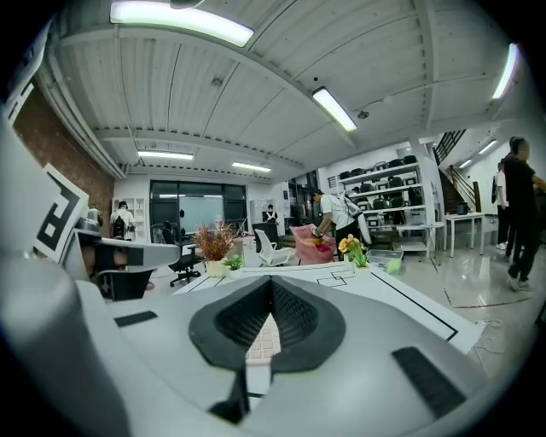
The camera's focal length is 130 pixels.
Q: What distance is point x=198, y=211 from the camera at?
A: Maybe 4.026 metres.
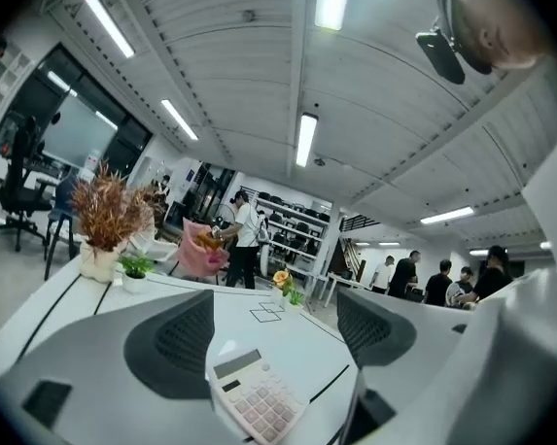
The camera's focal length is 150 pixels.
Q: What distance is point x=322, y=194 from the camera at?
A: Maybe 3.752 metres.
